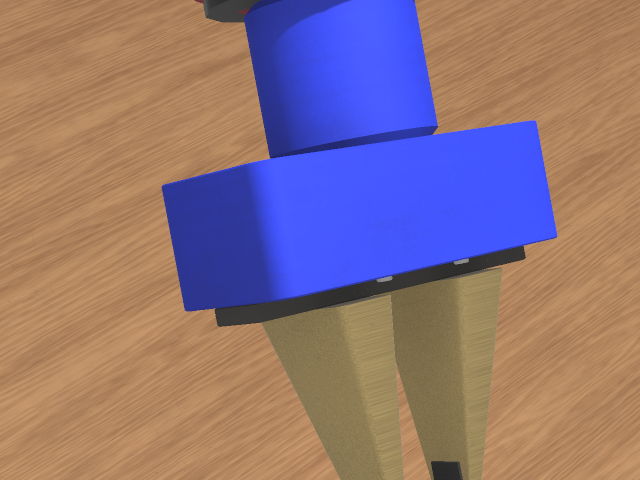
- farther from camera (the spot at pixel (x=595, y=71) vs the spot at pixel (x=138, y=397)): the spot at pixel (x=595, y=71)
- camera proximity the spot at pixel (x=390, y=20) vs the spot at pixel (x=17, y=178): the spot at pixel (x=390, y=20)
- range the spot at pixel (x=23, y=167) to the spot at pixel (x=524, y=189): 4.5 ft
- front-most of the spot at pixel (x=524, y=189), the spot at pixel (x=231, y=452): the spot at pixel (x=524, y=189)
- the spot at pixel (x=23, y=167) distance from lens: 5.8 ft
- the spot at pixel (x=390, y=20) → the spot at pixel (x=17, y=178) length: 4.5 ft
- direct distance the spot at pixel (x=595, y=71)–the spot at pixel (x=138, y=397): 3.0 ft
